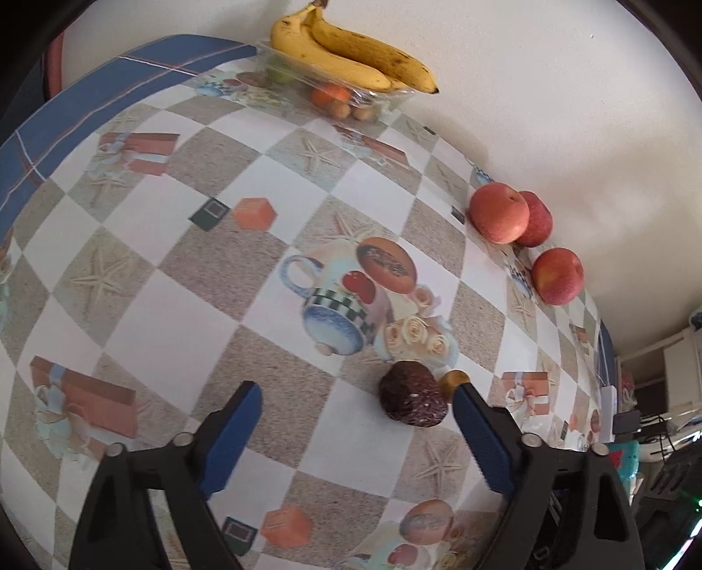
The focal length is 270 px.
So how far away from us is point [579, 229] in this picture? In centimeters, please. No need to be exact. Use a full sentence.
From the viewpoint of this photo, point [579, 229] is 34 centimeters away.
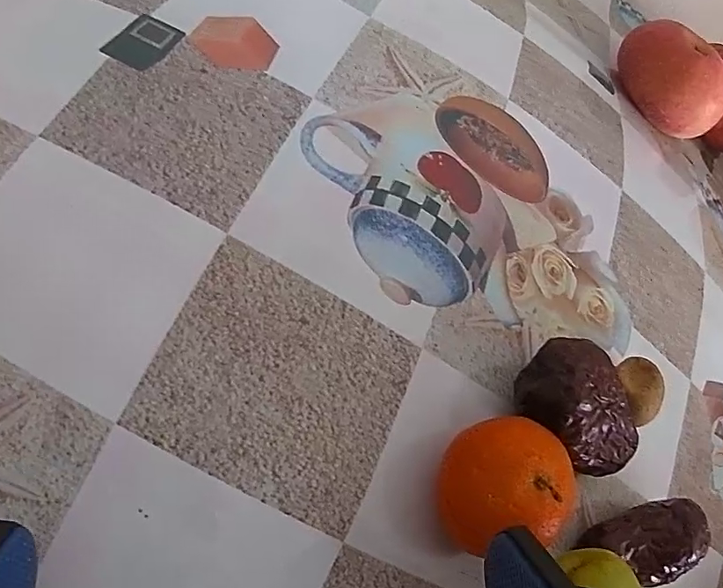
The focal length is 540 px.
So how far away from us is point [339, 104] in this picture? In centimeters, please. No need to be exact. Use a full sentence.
From the viewpoint of this photo, point [339, 104] is 18 centimeters away.
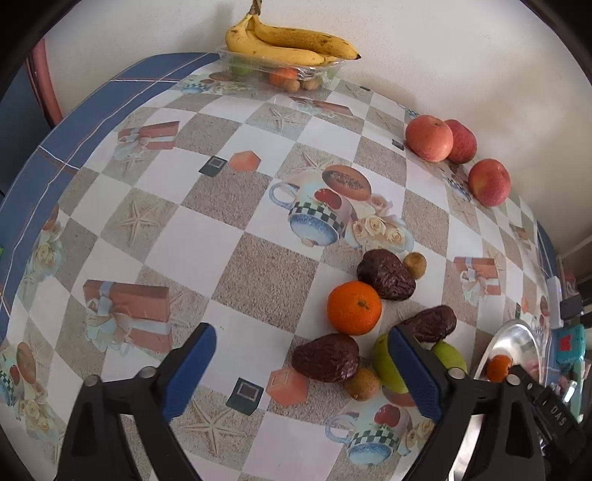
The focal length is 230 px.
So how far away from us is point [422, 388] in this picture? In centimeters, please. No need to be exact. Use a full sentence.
From the viewpoint of this photo, point [422, 388] is 7 centimeters away.
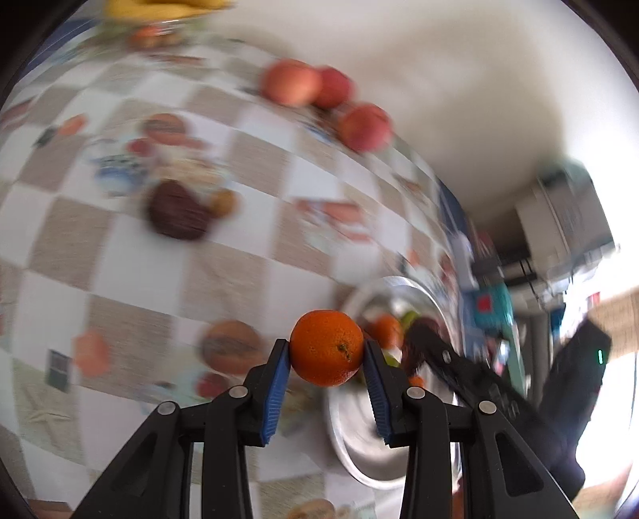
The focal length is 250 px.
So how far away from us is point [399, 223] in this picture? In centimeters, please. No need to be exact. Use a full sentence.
From the viewpoint of this photo, point [399, 223] is 33 centimeters away.
